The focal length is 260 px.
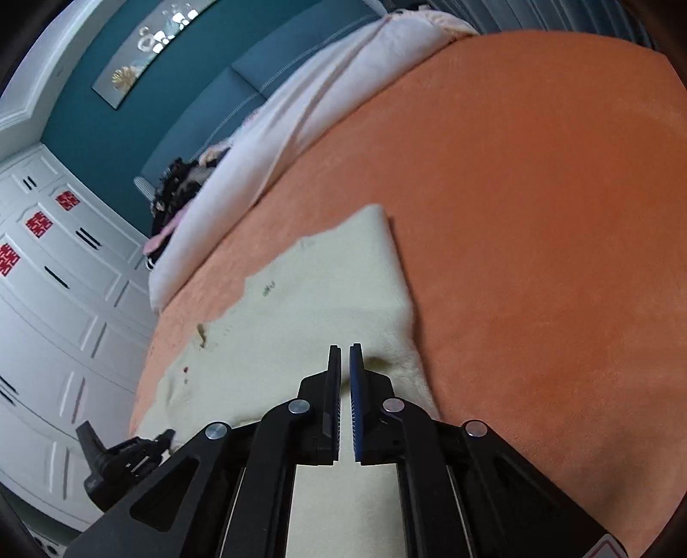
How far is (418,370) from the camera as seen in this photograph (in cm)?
13.8

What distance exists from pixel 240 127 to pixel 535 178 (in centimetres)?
135.5

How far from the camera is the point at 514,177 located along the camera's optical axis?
0.567 ft

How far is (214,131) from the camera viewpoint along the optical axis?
46.64 inches

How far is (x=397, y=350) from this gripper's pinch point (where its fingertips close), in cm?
3.2

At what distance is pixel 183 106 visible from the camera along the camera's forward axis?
1069mm

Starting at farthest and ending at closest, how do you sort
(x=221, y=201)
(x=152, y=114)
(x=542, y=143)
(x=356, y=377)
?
1. (x=152, y=114)
2. (x=221, y=201)
3. (x=542, y=143)
4. (x=356, y=377)

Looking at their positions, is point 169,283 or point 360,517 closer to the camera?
point 360,517

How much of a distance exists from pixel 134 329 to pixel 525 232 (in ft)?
5.70

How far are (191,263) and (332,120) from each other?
24.00 inches

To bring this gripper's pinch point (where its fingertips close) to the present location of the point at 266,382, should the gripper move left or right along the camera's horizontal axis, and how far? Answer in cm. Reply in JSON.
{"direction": "left", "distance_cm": 6.9}

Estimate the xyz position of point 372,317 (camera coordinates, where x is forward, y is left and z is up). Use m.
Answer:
(0.170, -0.017, -0.019)

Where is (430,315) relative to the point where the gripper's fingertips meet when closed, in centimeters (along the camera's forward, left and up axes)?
(3.2, -5.2, 2.0)

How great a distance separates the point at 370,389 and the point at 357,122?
0.65 m

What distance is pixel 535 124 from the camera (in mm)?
184

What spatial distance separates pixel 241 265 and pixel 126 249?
5.447 ft

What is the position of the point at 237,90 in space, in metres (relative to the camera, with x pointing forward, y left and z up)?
(1.083, 0.608, 1.107)

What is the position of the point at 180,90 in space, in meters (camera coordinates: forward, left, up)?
(1.009, 0.985, 1.181)

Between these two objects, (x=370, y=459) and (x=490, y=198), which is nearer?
(x=370, y=459)

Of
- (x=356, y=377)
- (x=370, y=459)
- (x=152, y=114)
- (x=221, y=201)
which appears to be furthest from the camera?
(x=152, y=114)

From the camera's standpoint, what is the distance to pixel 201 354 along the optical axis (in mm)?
337

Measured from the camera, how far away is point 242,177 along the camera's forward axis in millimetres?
655

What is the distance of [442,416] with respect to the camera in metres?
0.12

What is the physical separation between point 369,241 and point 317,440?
17.5cm

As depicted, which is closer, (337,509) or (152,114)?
(337,509)

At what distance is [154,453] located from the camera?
22.4cm

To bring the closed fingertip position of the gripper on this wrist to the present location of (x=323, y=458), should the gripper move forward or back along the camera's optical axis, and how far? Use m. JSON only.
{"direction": "back", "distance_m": 0.063}
